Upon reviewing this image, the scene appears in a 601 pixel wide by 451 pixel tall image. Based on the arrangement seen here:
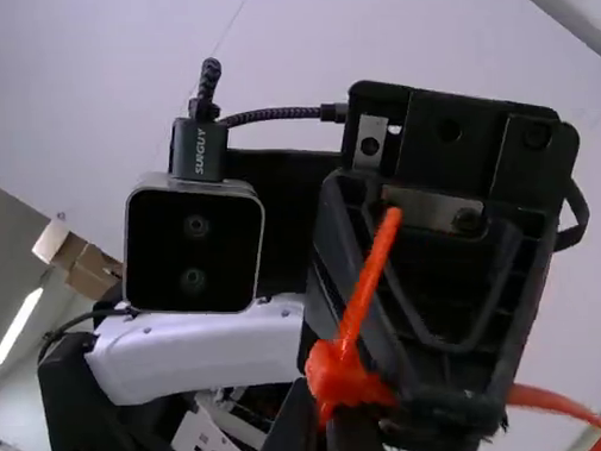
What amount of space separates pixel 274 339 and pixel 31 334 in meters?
4.960

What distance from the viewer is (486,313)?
91 millimetres

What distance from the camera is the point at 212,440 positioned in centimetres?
37.3

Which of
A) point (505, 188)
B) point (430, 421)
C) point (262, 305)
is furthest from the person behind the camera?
point (262, 305)

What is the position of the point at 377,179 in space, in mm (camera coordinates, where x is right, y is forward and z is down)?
(22, 134, -13)

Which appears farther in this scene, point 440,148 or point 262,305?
point 262,305

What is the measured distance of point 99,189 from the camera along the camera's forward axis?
0.842 metres

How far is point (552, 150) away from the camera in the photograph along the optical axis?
124 millimetres

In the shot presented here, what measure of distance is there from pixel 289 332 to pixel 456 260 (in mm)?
161

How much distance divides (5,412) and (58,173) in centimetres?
427.9

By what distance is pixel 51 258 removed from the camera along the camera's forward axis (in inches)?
112.29

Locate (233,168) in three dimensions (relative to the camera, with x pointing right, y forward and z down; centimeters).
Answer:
(-2.2, 16.0, -1.9)

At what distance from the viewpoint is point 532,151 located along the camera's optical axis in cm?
12.6

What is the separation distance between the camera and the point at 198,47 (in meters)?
0.776

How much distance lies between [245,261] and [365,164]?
1.95 inches

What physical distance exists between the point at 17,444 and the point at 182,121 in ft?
15.897

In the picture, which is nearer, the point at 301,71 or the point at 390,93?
the point at 390,93

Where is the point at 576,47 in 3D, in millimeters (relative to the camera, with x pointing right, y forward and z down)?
(461, 753, -298)

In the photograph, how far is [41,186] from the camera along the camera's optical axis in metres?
0.845

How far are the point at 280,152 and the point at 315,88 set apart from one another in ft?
2.153

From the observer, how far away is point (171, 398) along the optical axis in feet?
1.183

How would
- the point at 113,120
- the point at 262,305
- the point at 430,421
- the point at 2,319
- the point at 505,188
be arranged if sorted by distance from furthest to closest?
1. the point at 2,319
2. the point at 113,120
3. the point at 262,305
4. the point at 505,188
5. the point at 430,421

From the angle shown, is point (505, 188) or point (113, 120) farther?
point (113, 120)
